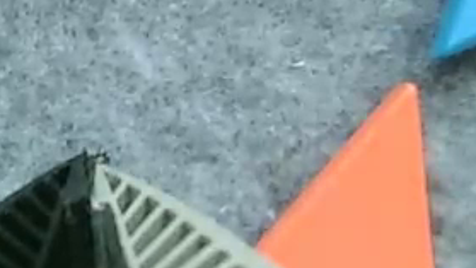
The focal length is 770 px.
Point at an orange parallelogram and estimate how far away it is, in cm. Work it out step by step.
Location: (367, 229)
Endpoints: (329, 161), (434, 253)
Size in the image = sqrt((434 - 329)^2 + (253 - 161)^2) = 140 px
True size: about 2.1 cm
Depth = focal length * true size / size in the image = 770 * 2.1 / 140 = 11.6 cm
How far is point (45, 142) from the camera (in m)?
0.13
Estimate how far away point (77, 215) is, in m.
0.11
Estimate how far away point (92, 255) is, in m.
0.11
